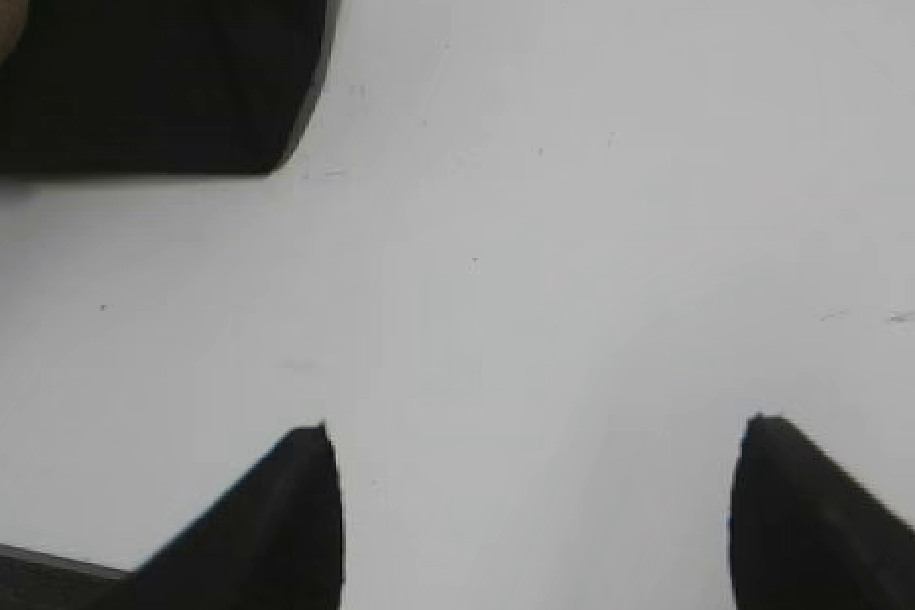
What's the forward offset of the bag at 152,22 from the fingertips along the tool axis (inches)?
Around 11.4 inches forward.
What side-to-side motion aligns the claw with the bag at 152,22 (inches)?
Approximately 5.6 inches to the left.
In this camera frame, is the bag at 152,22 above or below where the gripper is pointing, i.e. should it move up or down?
Up.
